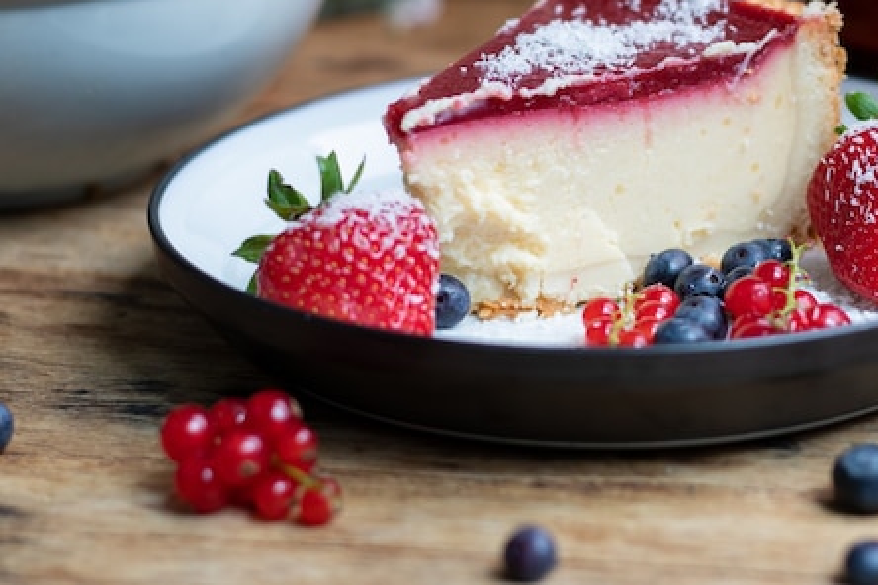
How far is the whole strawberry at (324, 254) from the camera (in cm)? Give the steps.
Edges: (233, 253), (439, 253)
Real size: about 4.2 cm
Size in the image = 439 - 233 = 206 px
Focal length: about 3480 px
Depth = focal length * real size / size in the image = 3480 * 4.2 / 206 = 71.0 cm
